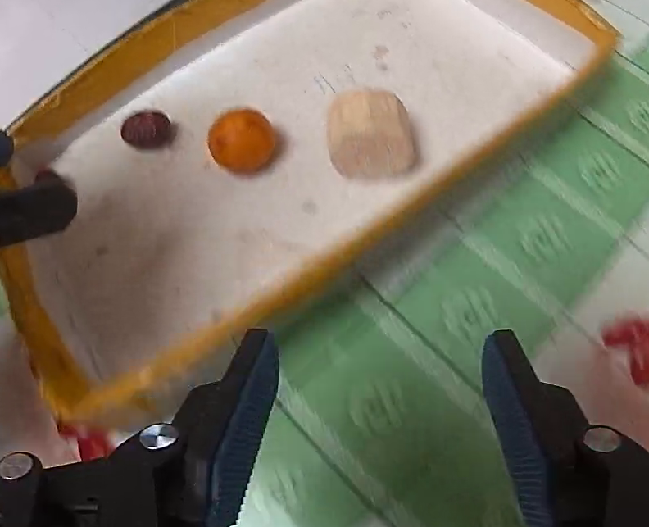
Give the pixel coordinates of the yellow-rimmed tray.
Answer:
(584,58)

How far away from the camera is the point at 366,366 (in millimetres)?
196

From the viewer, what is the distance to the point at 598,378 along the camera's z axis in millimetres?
174

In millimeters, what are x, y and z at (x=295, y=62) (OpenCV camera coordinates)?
(-18, -114, 272)

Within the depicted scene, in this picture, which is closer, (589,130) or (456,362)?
(456,362)

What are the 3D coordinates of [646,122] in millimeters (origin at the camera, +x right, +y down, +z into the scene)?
(168, -71, 217)

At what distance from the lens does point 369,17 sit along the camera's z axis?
0.913 feet

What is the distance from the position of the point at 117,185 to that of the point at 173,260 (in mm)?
64

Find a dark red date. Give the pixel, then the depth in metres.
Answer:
[146, 129], 0.250 metres

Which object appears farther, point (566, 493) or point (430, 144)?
point (430, 144)

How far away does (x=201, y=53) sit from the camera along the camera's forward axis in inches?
11.20

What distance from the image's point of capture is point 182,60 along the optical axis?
0.281m

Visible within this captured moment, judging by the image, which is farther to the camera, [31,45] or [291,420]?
[31,45]

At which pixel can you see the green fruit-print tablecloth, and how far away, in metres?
[461, 255], 0.207 metres

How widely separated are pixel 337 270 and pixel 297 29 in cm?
18.6

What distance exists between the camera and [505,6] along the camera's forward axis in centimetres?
24.5

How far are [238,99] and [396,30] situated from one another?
101mm

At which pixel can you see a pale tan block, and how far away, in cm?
[371, 134], 20.3 cm

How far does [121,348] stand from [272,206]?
96mm

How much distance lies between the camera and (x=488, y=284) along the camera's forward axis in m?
0.199

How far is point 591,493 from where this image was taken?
0.221 feet
